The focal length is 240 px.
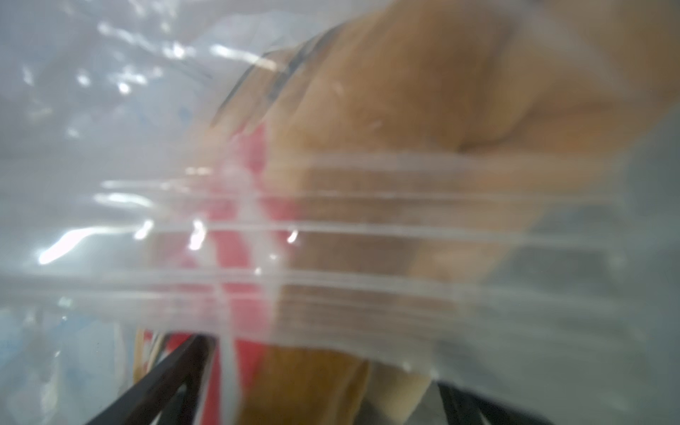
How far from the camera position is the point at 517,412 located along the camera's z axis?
0.058 meters

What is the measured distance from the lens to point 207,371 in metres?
0.086

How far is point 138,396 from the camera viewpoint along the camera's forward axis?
2.39 inches

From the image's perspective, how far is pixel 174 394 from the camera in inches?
3.01
